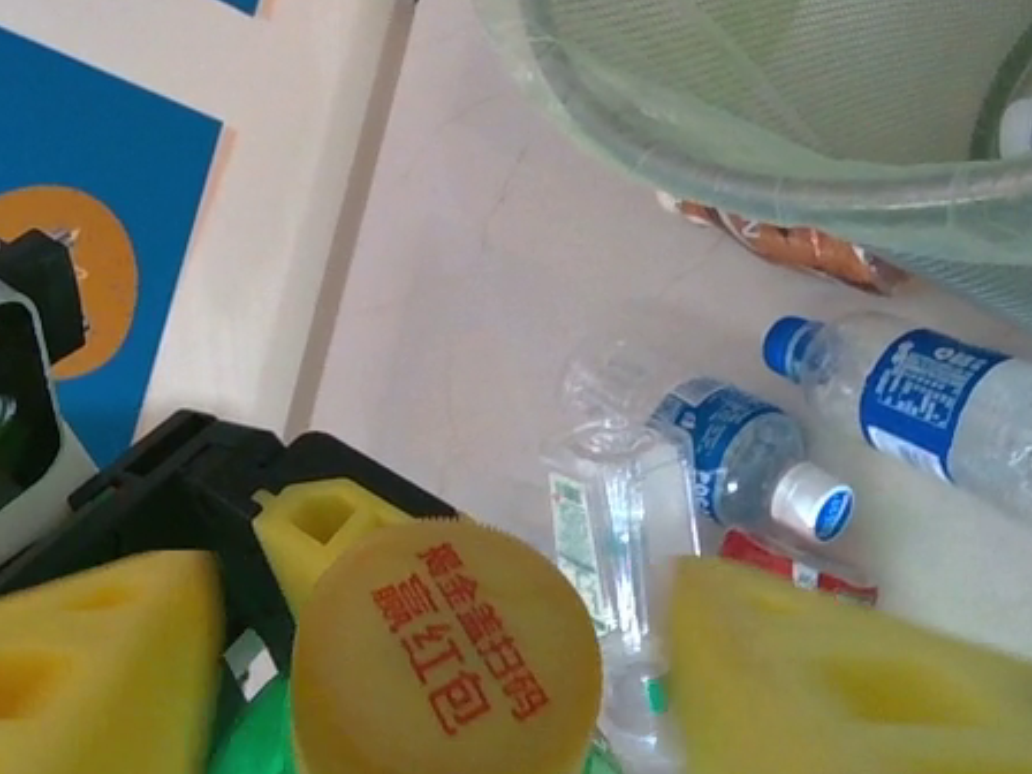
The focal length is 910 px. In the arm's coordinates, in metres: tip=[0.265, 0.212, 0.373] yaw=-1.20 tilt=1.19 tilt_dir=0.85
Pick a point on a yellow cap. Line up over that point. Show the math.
Yellow cap: pixel (445, 671)
Going straight down, the gripper lands at: (437, 597)
Error right in the image ≈ 0.009 m
Error up in the image ≈ -0.008 m
Image right, in the arm's axes = (cos(yaw), sin(yaw)) = (cos(-1.20), sin(-1.20)) = (0.362, -0.932)
Image up, in the arm's axes = (-sin(yaw), cos(yaw)) = (0.932, 0.362)
Move = error right × image right + error up × image up = 0.009 × (0.362, -0.932) + (-0.008) × (0.932, 0.362) = (-0.004, -0.011) m
Target = tip + move = (0.265, 0.212) + (-0.004, -0.011) = (0.261, 0.201) m
Length of the move = √((-0.004)² + (-0.011)²) = 0.012 m
Lined up to begin with (within 0.02 m)? 0.012 < 0.02, so yes
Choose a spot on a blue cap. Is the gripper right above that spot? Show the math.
Blue cap: pixel (788, 337)
Going straight down, the gripper lands at: (437, 597)
Error right in the image ≈ -0.113 m (as if seen from straight overhead; perspective puts the point's pixel right of the landing spot)
Error up in the image ≈ 0.166 m
Image right, in the arm's axes = (cos(yaw), sin(yaw)) = (cos(-1.20), sin(-1.20)) = (0.362, -0.932)
Image up, in the arm's axes = (-sin(yaw), cos(yaw)) = (0.932, 0.362)
Move = error right × image right + error up × image up = -0.113 × (0.362, -0.932) + 0.166 × (0.932, 0.362) = (0.114, 0.165) m
Target = tip + move = (0.265, 0.212) + (0.114, 0.165) = (0.379, 0.377) m
Length of the move = √(0.114² + 0.165²) = 0.201 m
Lined up (within 0.02 m)? 0.201 ≥ 0.02, so no
